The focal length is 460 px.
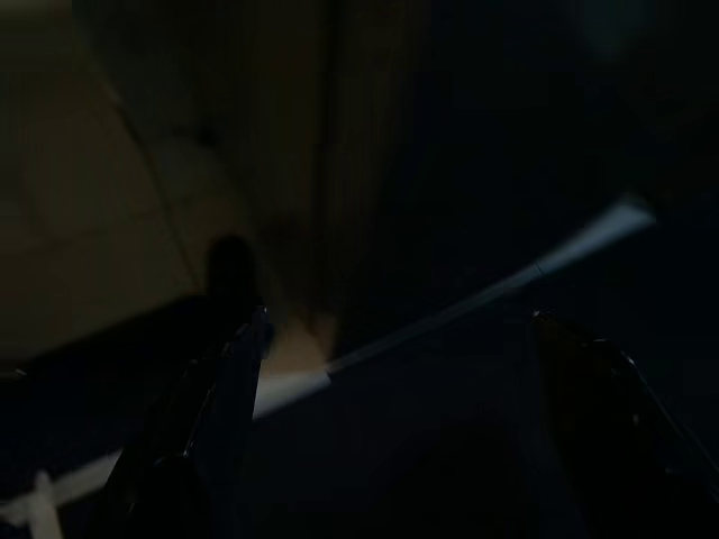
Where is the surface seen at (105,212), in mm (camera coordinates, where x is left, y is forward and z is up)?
(464, 815, 96)

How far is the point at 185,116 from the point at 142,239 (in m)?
0.25

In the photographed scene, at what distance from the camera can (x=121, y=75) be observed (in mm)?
771

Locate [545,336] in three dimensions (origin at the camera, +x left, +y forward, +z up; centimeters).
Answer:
(-4.2, 10.5, -1.6)

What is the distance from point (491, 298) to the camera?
800 mm

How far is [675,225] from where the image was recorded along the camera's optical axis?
885mm

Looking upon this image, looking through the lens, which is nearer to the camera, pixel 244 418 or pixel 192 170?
pixel 244 418

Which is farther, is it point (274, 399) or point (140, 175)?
point (140, 175)

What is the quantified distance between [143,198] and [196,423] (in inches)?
33.71

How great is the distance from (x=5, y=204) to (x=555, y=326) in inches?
39.40

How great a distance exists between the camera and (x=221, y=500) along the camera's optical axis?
0.255ft

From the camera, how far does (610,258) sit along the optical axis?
2.779 feet

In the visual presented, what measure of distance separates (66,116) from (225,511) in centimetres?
103.3

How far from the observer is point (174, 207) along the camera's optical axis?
82.2 centimetres

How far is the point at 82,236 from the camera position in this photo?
2.619 feet

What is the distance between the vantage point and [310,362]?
2.337ft

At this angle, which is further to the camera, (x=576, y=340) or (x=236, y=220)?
(x=236, y=220)

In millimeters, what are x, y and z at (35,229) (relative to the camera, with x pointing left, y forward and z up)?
(582, 803, 65)

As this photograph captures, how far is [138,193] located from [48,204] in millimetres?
160

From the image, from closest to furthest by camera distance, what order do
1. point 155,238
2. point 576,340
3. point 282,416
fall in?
point 576,340, point 282,416, point 155,238

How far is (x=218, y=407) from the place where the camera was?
7.8cm

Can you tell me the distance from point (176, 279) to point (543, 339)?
0.75m

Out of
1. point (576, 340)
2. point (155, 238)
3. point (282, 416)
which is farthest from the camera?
point (155, 238)
